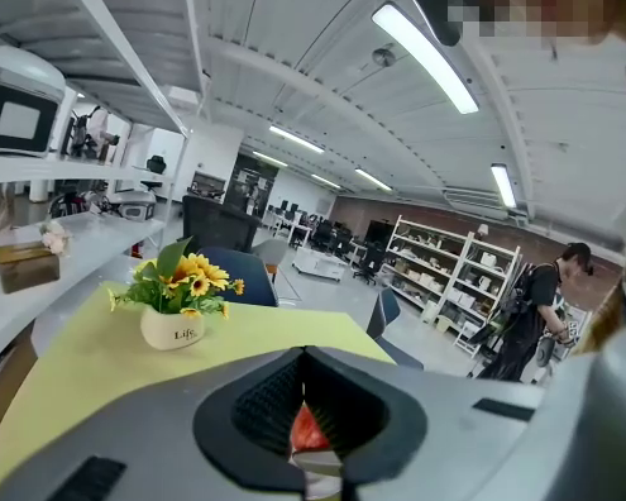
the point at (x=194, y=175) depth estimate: 4.333 m
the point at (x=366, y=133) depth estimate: 3.200 m
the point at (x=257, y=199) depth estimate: 5.057 m
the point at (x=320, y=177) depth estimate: 4.926 m
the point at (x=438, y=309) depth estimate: 3.531 m
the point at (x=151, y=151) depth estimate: 3.593 m
